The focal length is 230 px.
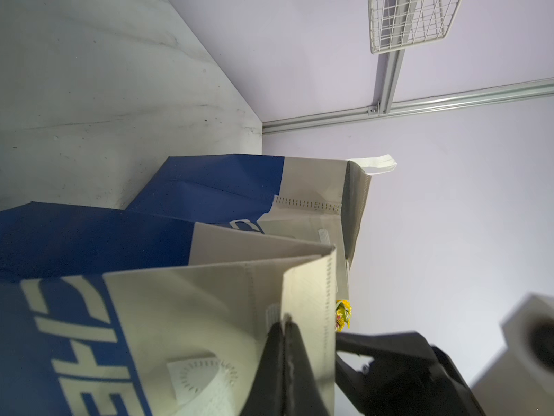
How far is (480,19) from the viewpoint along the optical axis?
42.7 centimetres

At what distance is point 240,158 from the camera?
0.310 metres

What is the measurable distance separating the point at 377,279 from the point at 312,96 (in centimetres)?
53.3

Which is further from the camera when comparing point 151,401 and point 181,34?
point 181,34

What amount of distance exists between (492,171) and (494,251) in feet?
0.655

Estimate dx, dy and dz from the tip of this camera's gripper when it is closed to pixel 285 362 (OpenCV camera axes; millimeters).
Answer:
(-1, -4, -22)

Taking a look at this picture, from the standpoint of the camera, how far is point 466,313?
0.592m

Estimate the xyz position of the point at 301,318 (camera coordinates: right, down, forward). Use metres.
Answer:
(0.010, 0.042, 0.094)

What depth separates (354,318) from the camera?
68.2 centimetres

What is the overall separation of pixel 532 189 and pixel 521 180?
0.031 metres

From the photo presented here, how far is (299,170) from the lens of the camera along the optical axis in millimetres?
274

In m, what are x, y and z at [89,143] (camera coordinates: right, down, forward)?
(-0.210, -0.068, 0.270)

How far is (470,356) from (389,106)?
0.658m

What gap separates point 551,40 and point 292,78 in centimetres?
55.6

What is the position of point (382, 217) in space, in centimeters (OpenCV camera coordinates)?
(31.6, 2.6, 68.6)

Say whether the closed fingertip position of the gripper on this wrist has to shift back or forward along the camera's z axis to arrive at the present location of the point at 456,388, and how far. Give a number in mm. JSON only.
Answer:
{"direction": "forward", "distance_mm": 34}

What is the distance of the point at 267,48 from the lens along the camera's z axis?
1.673ft

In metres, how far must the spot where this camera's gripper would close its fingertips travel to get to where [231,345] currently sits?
0.026

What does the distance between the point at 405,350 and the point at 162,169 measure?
34.1cm

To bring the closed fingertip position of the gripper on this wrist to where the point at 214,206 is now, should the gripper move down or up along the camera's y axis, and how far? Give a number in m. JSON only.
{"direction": "up", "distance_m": 0.051}

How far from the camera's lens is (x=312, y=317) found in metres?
0.097

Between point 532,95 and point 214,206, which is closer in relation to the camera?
point 214,206

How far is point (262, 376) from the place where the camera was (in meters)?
0.068

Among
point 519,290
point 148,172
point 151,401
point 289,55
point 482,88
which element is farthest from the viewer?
point 482,88

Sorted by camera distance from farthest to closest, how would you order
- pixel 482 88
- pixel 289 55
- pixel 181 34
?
1. pixel 482 88
2. pixel 289 55
3. pixel 181 34

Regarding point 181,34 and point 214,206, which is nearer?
point 214,206

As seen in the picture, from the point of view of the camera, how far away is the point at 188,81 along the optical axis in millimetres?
432
